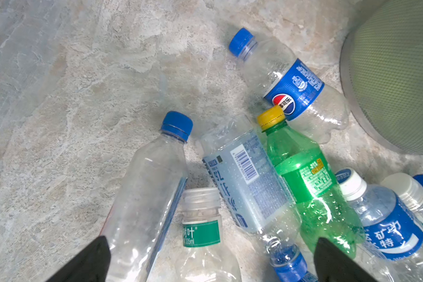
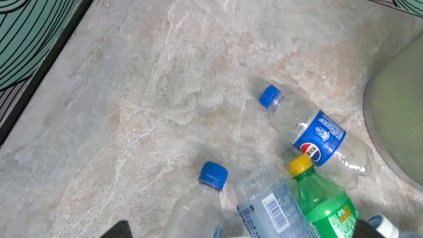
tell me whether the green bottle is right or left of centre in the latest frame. Right
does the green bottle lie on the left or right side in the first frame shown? Right
